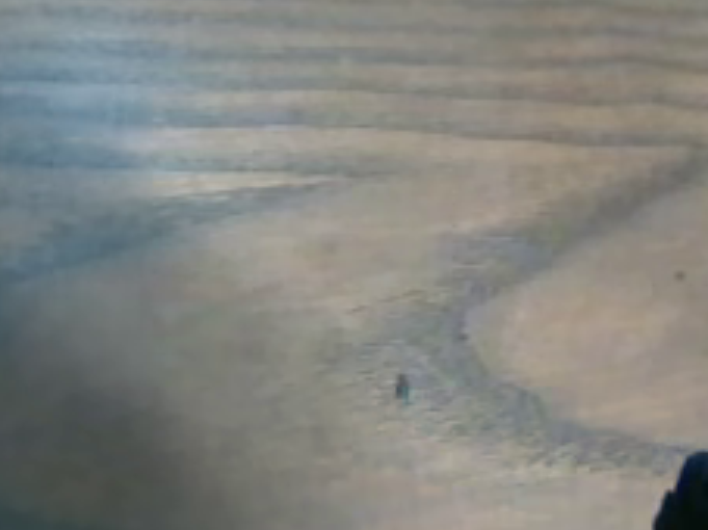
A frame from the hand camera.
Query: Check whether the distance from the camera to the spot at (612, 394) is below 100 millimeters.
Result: nope
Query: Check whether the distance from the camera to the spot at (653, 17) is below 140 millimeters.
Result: nope
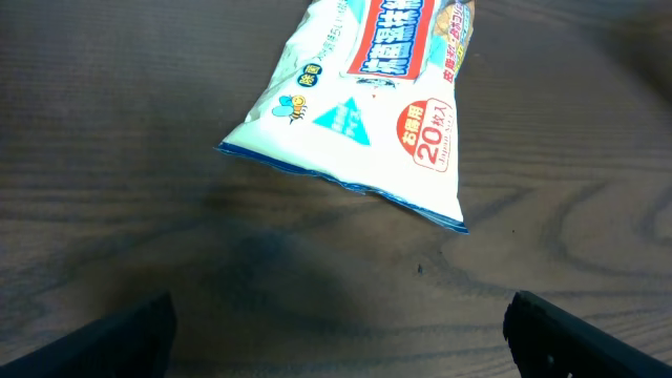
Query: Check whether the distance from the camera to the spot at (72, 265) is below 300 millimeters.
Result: yep
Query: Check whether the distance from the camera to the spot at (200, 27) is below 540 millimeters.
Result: yep
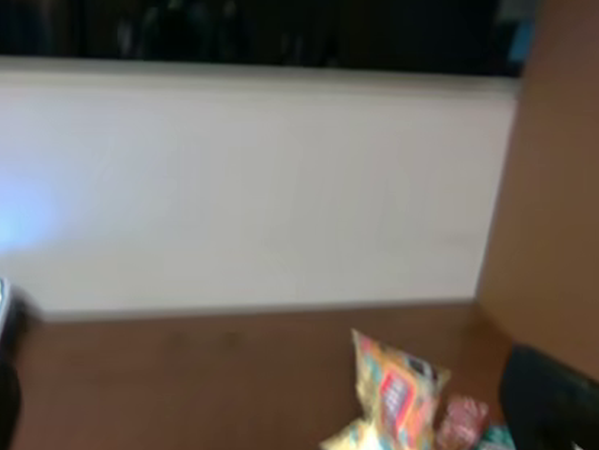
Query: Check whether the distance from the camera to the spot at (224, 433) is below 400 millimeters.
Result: nope
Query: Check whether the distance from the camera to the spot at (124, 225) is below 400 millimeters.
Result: nope
